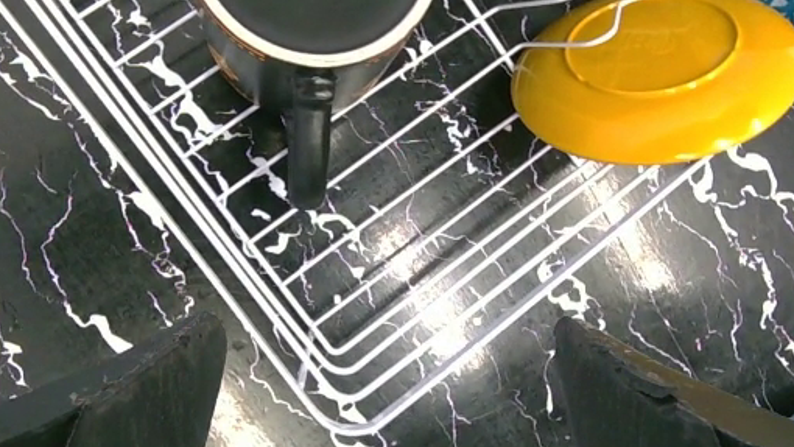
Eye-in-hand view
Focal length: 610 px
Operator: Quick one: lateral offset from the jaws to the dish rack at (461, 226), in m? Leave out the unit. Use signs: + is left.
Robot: -0.040
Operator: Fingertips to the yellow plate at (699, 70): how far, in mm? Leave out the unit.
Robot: 238
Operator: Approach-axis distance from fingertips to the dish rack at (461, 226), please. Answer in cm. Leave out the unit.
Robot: 17.9
